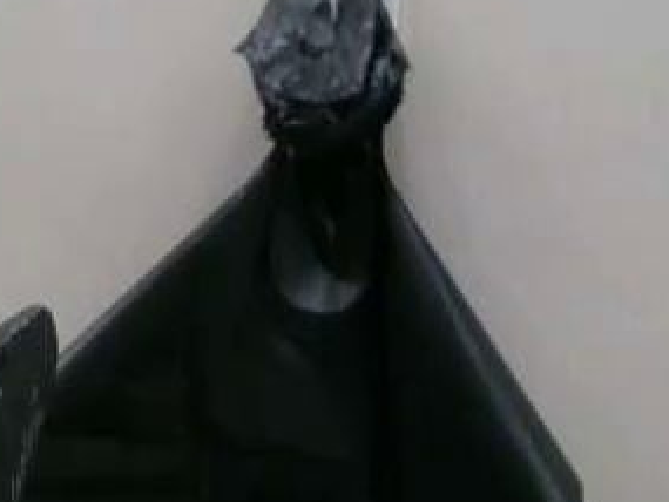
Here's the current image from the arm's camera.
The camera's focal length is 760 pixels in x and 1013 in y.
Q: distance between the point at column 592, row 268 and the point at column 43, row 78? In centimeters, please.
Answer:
31.9
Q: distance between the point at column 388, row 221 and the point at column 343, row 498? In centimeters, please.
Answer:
10.1
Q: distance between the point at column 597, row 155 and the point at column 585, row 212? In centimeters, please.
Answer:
2.0
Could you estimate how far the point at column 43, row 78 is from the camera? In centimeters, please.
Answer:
45.2
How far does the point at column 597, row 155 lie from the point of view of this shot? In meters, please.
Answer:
0.364
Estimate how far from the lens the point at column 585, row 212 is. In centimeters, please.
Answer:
36.5
